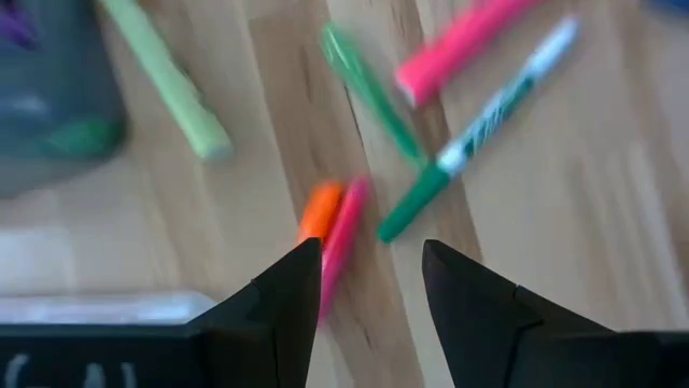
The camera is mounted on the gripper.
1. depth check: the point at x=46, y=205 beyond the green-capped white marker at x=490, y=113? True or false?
true
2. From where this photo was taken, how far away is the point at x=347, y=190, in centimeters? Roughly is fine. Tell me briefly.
The depth of the point at x=347, y=190 is 18 centimeters.
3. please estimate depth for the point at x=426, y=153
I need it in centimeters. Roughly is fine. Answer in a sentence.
Measured from the camera, the point at x=426, y=153 is 18 centimeters away.
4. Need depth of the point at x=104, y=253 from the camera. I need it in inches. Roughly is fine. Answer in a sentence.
The estimated depth of the point at x=104, y=253 from the camera is 8 inches.
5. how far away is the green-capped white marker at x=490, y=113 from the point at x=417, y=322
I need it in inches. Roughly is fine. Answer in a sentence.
The distance separating the point at x=417, y=322 and the green-capped white marker at x=490, y=113 is roughly 4 inches.
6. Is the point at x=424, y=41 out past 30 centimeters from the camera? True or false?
false
